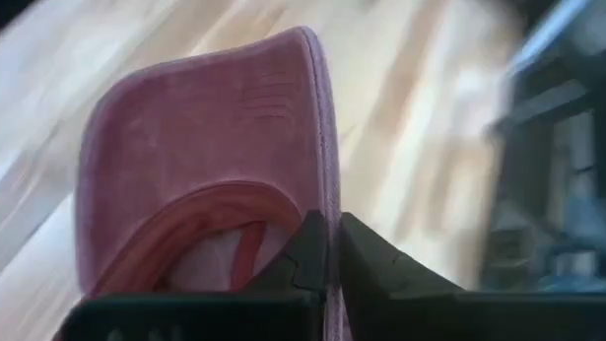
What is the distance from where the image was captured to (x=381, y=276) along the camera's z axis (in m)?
0.064

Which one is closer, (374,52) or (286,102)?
(286,102)

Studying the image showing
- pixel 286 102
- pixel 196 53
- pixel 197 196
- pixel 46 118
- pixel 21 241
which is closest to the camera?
pixel 286 102

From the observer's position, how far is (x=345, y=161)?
31.1 cm

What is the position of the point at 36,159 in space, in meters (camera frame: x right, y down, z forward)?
(-0.179, -0.008, 0.213)

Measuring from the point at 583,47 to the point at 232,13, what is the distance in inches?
23.50

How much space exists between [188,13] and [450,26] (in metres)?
0.353

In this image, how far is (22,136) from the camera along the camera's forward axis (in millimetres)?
213

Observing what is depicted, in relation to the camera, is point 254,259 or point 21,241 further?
point 21,241

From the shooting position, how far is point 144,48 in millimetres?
263

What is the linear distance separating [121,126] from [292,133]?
0.099 m

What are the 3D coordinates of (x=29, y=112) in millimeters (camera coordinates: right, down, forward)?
(-189, -40, 219)

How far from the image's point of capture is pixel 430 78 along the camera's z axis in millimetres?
396

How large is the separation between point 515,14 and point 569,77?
0.520 feet

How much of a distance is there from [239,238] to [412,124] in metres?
0.269

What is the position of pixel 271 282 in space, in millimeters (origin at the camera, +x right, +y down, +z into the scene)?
(-6, 21, 61)

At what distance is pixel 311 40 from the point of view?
0.124 metres

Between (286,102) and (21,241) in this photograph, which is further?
(21,241)

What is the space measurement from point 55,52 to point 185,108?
15.0 cm

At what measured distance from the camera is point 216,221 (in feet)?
0.530

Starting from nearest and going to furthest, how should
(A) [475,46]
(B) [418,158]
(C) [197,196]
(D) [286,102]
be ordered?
1. (D) [286,102]
2. (C) [197,196]
3. (B) [418,158]
4. (A) [475,46]

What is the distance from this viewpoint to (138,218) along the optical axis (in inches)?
6.67

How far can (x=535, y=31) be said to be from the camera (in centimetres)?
50.3
